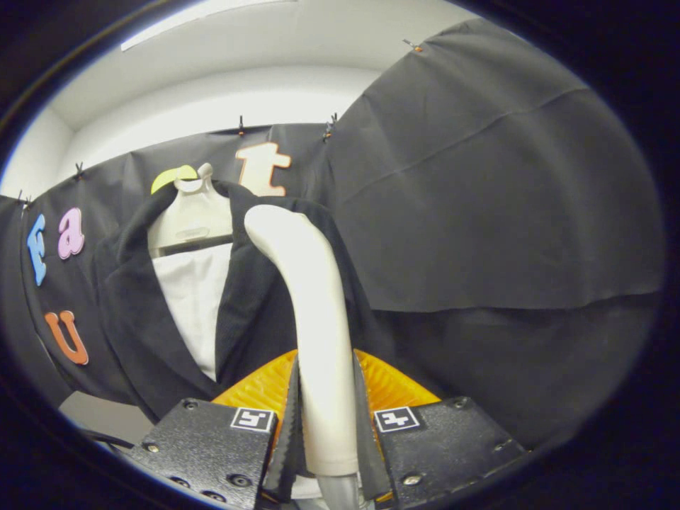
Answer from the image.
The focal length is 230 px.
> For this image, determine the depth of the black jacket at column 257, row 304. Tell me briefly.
Around 0.26 metres.
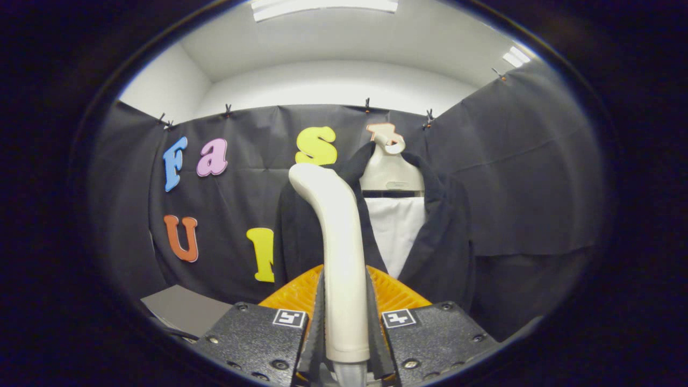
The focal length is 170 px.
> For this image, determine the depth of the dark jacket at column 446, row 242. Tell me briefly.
Around 0.29 metres.
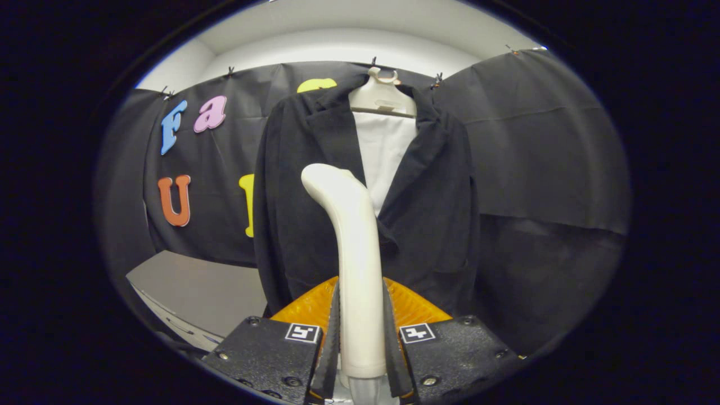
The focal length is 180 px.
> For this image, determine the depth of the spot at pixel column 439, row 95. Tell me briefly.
Around 0.73 metres.
